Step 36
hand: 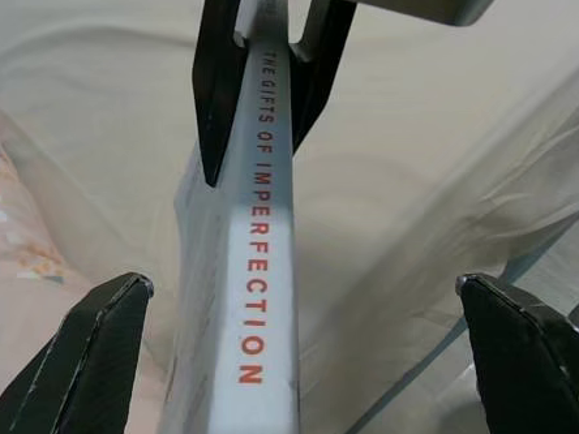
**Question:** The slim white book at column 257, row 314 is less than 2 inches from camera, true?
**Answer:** No.

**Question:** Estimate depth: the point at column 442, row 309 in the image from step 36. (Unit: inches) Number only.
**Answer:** 20.9

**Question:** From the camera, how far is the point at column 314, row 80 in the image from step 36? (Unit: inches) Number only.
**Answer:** 6.5

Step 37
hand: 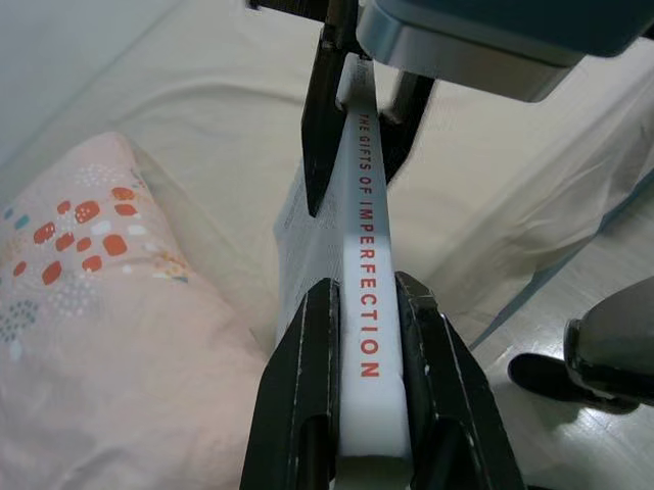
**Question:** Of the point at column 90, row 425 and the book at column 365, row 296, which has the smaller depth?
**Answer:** book at column 365, row 296

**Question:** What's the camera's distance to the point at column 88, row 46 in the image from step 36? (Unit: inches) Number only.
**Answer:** 25.5

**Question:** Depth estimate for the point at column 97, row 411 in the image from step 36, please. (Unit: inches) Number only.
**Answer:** 3.1

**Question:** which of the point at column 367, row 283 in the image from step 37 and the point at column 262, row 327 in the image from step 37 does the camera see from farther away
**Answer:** point at column 262, row 327 in the image from step 37

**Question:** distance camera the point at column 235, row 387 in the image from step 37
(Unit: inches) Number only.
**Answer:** 14.4

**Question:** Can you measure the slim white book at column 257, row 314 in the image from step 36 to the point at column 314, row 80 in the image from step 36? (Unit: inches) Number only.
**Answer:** 3.8

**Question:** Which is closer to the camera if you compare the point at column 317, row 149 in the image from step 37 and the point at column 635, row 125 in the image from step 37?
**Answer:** point at column 317, row 149 in the image from step 37

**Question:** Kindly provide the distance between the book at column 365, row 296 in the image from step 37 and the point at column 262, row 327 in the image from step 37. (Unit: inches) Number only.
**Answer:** 15.6

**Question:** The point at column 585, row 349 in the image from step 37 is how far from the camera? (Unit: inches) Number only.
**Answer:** 18.9

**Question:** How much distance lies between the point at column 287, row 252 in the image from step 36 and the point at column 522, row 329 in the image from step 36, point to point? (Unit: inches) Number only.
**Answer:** 1.6

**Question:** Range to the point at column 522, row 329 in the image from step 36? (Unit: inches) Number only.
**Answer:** 3.5

